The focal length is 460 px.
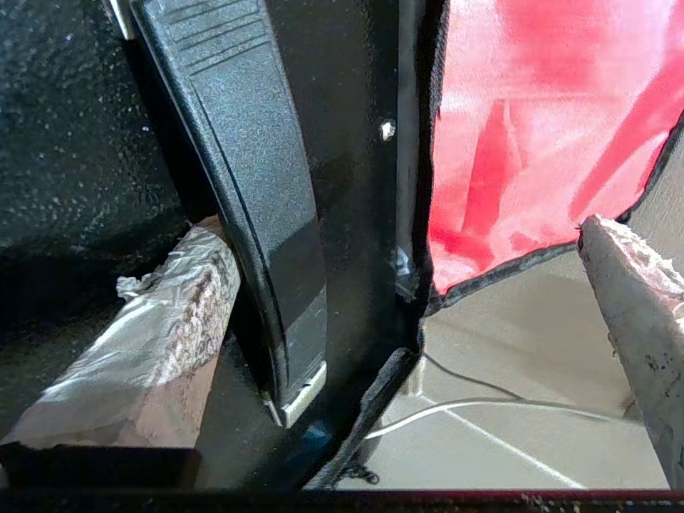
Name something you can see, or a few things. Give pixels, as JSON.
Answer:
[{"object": "case handle", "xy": [258, 213]}]

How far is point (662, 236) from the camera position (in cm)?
33.2

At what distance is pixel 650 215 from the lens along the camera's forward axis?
32.8cm

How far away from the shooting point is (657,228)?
331 millimetres

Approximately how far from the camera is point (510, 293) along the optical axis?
0.50 meters

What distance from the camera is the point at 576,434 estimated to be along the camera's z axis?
0.56m

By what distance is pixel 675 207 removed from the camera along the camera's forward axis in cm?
31.2

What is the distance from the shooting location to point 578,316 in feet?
1.46
